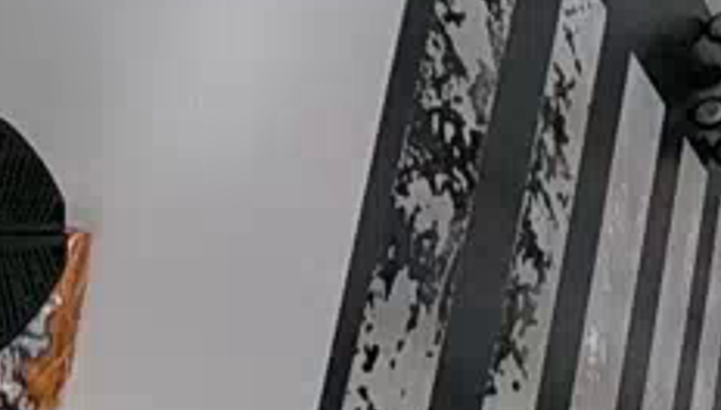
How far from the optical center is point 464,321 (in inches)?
83.73

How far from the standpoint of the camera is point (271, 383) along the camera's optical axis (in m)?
0.416

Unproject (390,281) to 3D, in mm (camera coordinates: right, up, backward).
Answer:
(71, -202, -1804)

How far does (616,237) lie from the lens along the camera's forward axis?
124.06 inches

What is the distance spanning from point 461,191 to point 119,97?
70.72 inches

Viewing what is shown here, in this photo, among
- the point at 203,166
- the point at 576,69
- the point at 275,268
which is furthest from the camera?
the point at 576,69

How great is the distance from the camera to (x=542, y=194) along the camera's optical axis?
2.520 m

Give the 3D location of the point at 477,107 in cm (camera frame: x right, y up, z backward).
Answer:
(34.6, 29.7, -213.6)

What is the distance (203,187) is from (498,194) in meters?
1.966

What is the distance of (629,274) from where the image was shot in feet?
10.803

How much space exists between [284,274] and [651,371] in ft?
11.841

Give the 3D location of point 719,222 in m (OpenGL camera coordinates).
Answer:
(2.250, -0.115, -4.582)

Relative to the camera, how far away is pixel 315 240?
1.462ft

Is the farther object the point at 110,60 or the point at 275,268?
the point at 275,268

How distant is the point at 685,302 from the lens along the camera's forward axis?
4060 mm

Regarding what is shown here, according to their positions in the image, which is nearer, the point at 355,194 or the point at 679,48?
the point at 355,194

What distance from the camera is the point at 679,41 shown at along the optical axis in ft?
12.271

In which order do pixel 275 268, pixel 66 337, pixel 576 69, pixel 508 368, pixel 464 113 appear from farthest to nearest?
pixel 576 69
pixel 508 368
pixel 464 113
pixel 275 268
pixel 66 337

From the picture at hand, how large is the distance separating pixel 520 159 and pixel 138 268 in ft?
7.040

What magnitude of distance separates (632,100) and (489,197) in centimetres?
136.1

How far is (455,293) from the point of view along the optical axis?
207.6cm

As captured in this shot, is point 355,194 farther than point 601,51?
No

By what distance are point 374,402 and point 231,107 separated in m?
1.501
